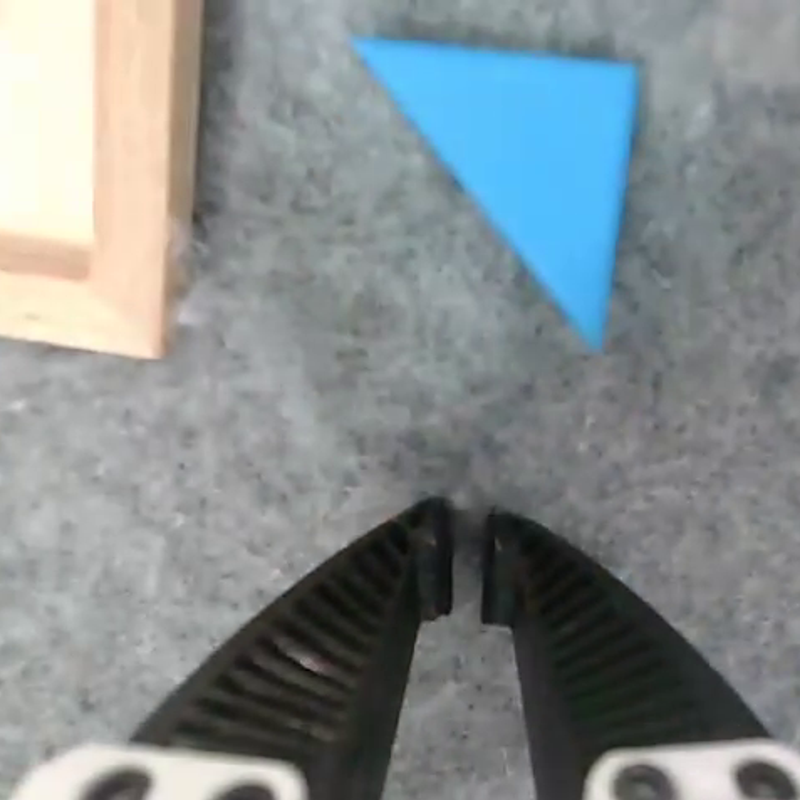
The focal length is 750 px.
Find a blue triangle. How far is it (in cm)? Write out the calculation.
Pixel: (537, 145)
Edges: (472, 196), (634, 66)
Size in pixels = √((634 − 472)² + (196 − 66)²) = 208 px
True size ≈ 2.4 cm
Distance = focal length × true size ÷ size in pixels = 750 × 2.4 ÷ 208 = 8.7 cm
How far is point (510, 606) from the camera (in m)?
0.107
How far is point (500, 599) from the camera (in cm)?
10.8
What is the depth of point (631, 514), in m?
0.117
